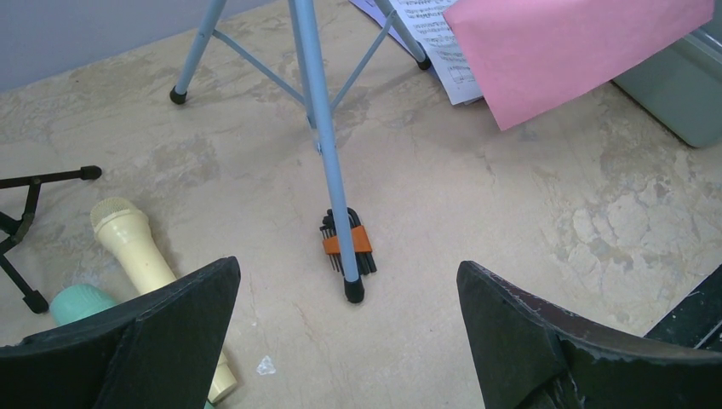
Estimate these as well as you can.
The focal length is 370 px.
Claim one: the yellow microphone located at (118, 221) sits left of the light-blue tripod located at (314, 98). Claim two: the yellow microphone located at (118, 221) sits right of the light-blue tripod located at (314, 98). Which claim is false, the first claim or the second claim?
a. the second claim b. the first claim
a
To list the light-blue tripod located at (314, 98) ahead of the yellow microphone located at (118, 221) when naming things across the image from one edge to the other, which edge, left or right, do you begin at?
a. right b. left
a
